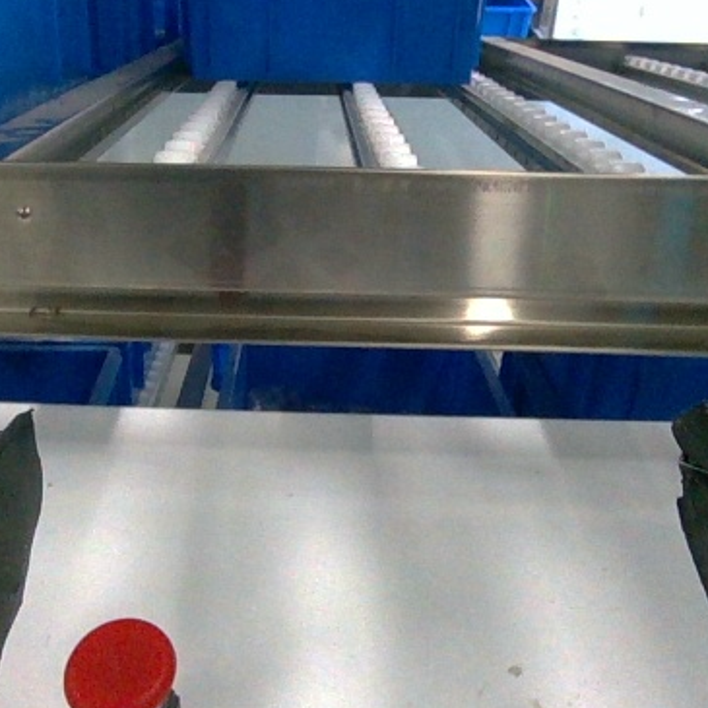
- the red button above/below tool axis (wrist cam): Down 17 centimetres
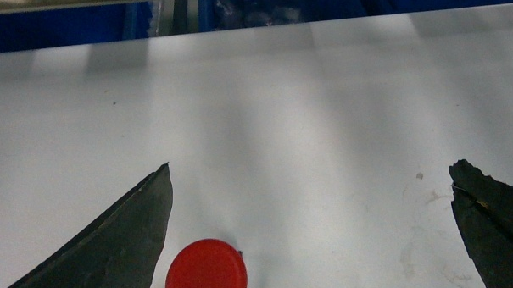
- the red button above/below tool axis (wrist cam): Down 7 centimetres
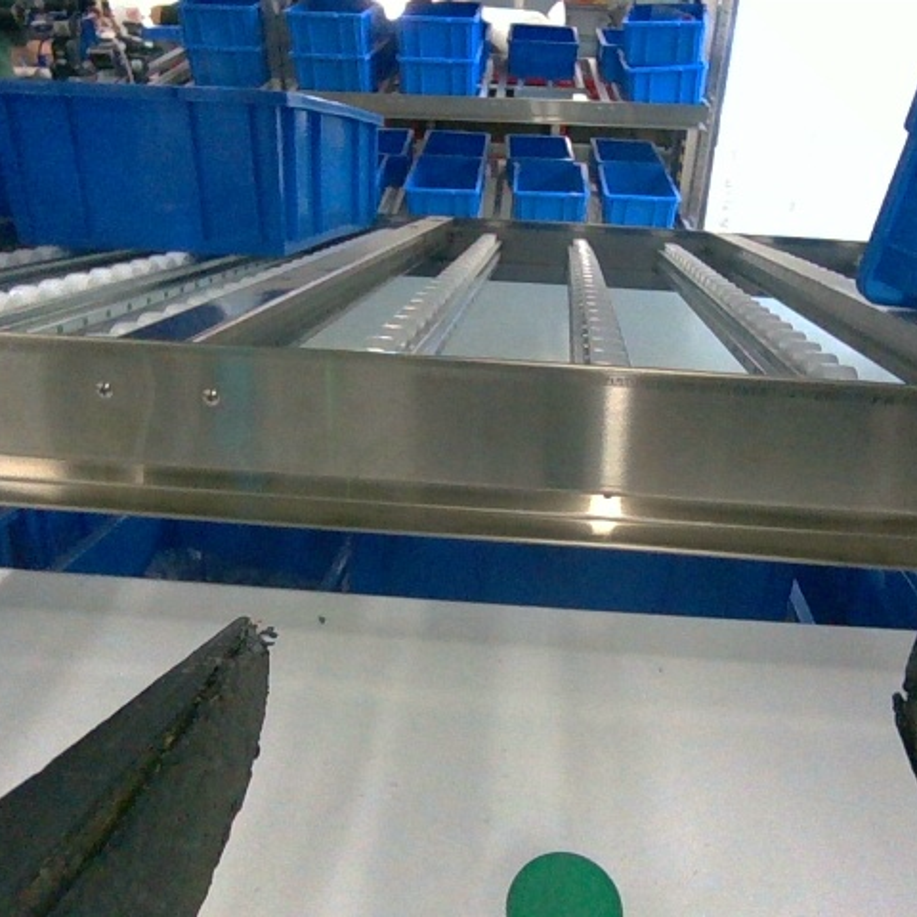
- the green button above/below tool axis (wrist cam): Down 17 centimetres
